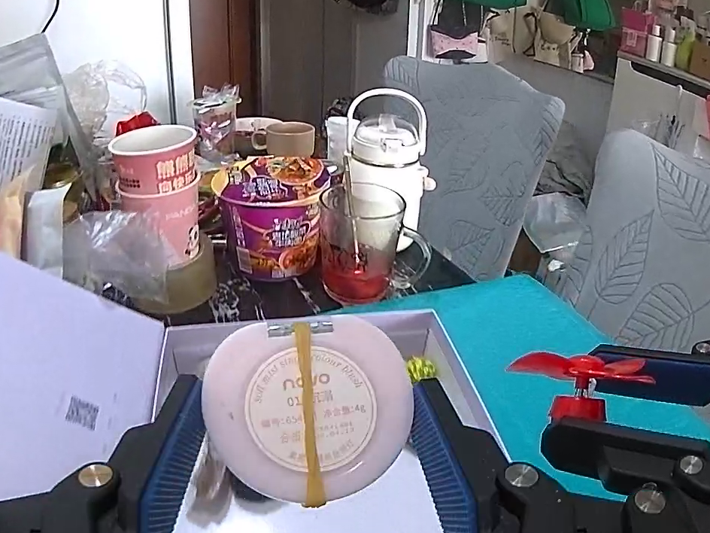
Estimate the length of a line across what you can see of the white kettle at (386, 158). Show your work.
Actual span ≈ 8.5 cm
Edges: (347, 157), (419, 160)
Apparent span = √((419 − 347)² + (160 − 157)²) = 72 px
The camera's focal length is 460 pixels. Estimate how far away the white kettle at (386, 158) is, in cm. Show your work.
Depth = focal length × actual span / apparent span = 460 × 8.5 / 72 = 54.3 cm
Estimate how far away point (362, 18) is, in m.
2.214
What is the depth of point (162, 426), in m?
0.094
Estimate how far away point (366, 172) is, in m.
0.518
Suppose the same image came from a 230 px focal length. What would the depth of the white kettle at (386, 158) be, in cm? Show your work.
Depth = focal length × actual span / apparent span = 230 × 8.5 / 72 = 27.2 cm
